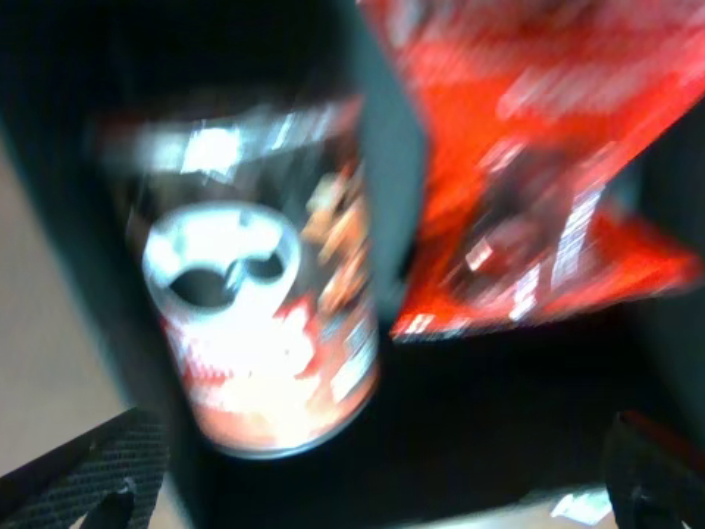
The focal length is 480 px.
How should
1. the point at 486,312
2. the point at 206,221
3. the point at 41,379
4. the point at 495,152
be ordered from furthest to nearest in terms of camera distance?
the point at 41,379 → the point at 486,312 → the point at 495,152 → the point at 206,221

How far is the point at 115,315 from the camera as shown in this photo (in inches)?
5.41

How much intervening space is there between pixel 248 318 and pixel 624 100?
124mm

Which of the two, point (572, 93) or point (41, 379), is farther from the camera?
point (41, 379)

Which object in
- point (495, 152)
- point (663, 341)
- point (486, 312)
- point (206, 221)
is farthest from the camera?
point (663, 341)

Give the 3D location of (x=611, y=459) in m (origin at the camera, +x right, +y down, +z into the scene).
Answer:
(0.050, 0.038, 0.089)

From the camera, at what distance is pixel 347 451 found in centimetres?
19.6

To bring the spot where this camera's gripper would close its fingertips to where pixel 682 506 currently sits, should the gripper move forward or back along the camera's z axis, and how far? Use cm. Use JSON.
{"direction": "back", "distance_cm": 2.8}

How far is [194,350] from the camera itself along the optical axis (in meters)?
0.14

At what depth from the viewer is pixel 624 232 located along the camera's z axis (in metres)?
0.16

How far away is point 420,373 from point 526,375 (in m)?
0.05

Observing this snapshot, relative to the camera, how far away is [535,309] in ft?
0.56

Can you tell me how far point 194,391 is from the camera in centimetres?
15.0

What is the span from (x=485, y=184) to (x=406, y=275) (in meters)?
0.06

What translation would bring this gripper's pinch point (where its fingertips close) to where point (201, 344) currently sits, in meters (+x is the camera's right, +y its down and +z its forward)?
(-0.048, -0.011, 0.044)

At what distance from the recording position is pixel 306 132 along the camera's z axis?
0.11 meters

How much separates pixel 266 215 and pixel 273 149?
17 mm

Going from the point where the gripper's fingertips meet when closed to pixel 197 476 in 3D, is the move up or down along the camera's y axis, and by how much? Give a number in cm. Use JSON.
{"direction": "down", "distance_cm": 4.3}

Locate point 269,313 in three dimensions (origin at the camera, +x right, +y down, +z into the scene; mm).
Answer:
(-23, 14, 137)

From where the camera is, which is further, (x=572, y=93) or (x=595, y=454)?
(x=595, y=454)

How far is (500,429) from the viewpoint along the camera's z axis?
19.5cm

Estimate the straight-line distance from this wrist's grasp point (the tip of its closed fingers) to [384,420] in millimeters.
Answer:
115

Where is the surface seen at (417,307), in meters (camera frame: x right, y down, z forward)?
(0.026, 0.017, 0.185)

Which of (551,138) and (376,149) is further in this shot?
(376,149)

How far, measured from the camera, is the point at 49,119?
12.0 centimetres

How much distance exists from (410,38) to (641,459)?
11.6 cm
